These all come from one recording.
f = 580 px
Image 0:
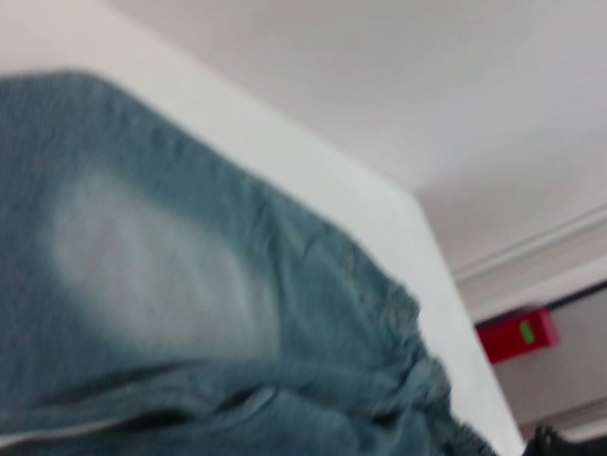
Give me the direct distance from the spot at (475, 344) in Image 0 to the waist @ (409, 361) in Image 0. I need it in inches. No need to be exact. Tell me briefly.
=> It's about 14 in.
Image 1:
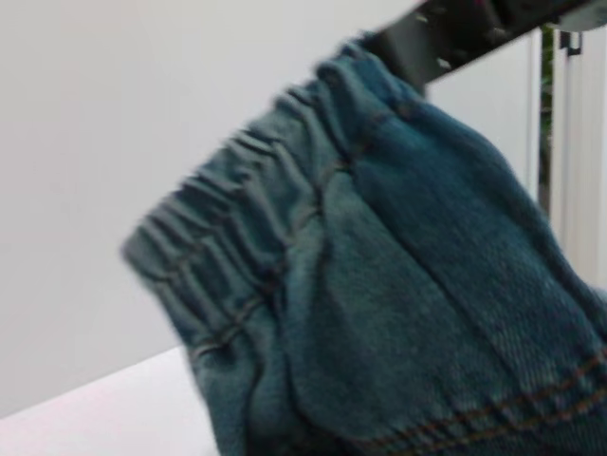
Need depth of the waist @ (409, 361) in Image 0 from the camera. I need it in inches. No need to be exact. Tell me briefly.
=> Depth: 19 in.
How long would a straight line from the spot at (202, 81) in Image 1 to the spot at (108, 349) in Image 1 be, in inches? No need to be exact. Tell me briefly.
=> Roughly 9 in in a straight line.
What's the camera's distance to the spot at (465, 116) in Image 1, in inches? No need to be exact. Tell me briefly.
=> Close to 37 in.
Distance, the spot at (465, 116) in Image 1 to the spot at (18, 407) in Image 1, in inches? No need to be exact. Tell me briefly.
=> roughly 30 in
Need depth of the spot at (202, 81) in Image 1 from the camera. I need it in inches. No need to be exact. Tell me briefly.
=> Approximately 20 in.
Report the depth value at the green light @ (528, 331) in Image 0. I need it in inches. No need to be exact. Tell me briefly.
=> Close to 99 in.
